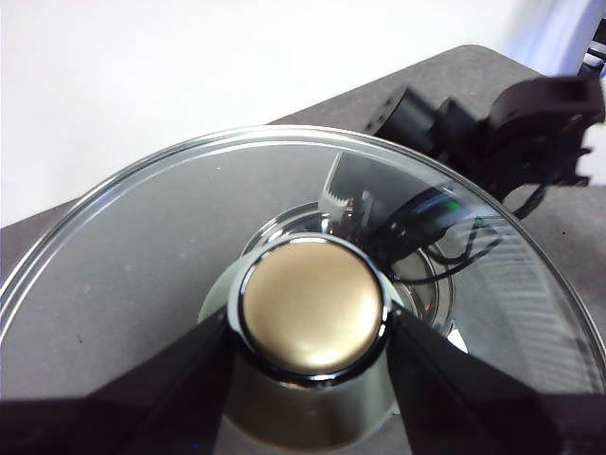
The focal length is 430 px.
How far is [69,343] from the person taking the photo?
0.508m

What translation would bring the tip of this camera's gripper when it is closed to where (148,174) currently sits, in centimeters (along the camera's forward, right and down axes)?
(7.0, -7.6, -5.2)

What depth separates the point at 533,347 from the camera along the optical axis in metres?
0.211

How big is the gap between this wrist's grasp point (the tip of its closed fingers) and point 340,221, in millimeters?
165

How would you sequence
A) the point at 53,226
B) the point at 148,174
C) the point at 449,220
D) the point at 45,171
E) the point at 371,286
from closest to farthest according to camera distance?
the point at 371,286, the point at 53,226, the point at 148,174, the point at 449,220, the point at 45,171

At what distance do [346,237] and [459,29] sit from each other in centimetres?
98.4

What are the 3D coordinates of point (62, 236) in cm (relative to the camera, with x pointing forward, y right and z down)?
(18.3, -10.5, 0.4)

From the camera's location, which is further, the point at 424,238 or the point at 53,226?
the point at 424,238

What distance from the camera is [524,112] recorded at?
30.5 cm

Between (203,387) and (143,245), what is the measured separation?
21.81 inches

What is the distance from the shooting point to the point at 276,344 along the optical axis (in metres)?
0.102

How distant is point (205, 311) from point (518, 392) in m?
0.090

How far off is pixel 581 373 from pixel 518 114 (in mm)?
194

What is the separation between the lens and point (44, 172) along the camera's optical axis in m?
0.688

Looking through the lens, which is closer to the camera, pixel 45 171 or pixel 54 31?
pixel 54 31

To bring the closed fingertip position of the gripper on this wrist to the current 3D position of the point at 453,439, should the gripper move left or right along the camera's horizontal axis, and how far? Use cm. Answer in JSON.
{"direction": "right", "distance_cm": 2.7}

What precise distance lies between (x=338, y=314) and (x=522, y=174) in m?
0.297

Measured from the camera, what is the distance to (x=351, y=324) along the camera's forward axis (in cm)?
10.5

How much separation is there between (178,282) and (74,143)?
29.6cm

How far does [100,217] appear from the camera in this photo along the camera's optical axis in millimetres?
196

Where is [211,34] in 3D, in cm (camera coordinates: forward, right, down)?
(71.2, -16.2, -31.9)

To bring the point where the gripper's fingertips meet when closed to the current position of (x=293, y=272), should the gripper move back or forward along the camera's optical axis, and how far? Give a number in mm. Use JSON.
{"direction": "back", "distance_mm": 21}

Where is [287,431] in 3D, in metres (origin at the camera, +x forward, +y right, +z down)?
(0.109, -0.006, 0.051)

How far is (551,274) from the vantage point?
0.642 feet

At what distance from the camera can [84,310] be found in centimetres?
53.9

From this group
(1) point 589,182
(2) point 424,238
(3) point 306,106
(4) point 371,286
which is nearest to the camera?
(4) point 371,286

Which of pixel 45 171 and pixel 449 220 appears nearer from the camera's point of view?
pixel 449 220
